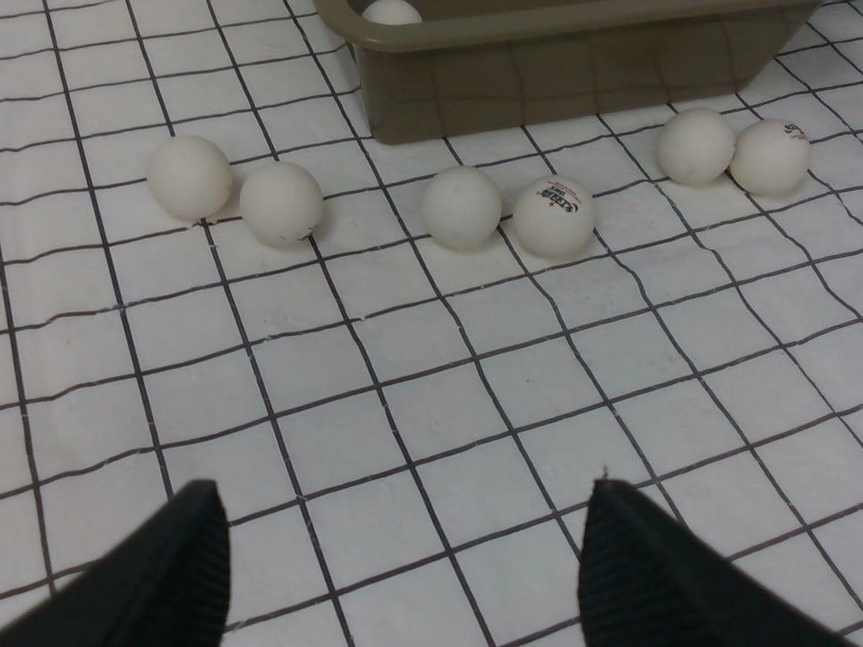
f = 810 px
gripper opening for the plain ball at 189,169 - 4.0 centimetres
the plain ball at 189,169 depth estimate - 39.2 centimetres
